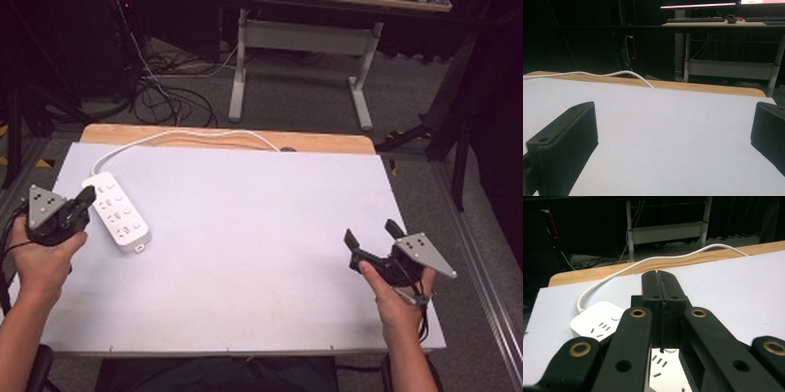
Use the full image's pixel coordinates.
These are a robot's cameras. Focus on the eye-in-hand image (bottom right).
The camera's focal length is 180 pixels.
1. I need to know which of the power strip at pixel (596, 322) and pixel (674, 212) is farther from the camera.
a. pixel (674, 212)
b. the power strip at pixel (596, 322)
a
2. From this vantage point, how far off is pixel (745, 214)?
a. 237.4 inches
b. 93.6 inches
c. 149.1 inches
b
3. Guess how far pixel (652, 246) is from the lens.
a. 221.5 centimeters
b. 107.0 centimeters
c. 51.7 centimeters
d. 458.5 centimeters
a
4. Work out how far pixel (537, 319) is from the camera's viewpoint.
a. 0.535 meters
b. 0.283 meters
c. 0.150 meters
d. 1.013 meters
b
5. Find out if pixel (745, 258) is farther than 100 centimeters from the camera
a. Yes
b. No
b
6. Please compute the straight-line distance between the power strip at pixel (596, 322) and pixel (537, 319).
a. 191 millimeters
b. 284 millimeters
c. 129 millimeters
c
